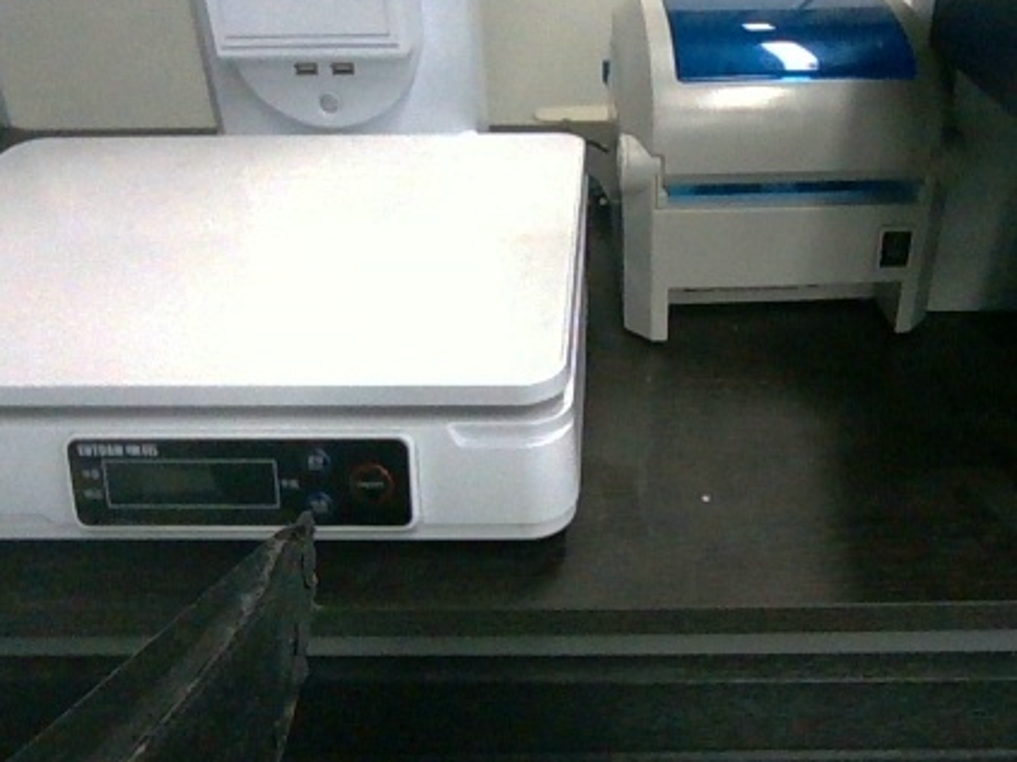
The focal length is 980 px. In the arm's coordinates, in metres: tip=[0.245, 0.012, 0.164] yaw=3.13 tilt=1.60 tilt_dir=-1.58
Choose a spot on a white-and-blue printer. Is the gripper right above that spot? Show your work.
White-and-blue printer: pixel (784, 155)
Going straight down, the gripper lands: below the picture
Gap right in the picture: about 0.072 m
Gap up in the picture: about 0.408 m
Picture right, in the arm's axes = (cos(yaw), sin(yaw)) = (cos(3.13), sin(3.13)) = (-1.000, 0.012)
Picture up, in the arm's axes = (-sin(yaw), cos(yaw)) = (-0.012, -1.000)
Move = gap right * picture right + gap up * picture up = 0.072 * (-1.000, 0.012) + 0.408 * (-0.012, -1.000) = (-0.077, -0.407) m
New position = tip + move = (0.245, 0.012) + (-0.077, -0.407) = (0.168, -0.395) m
Distance to move = sqrt((-0.077)^2 + (-0.407)^2) = 0.414 m
Lined up (within 0.02 m)? 0.414 >= 0.02, so no
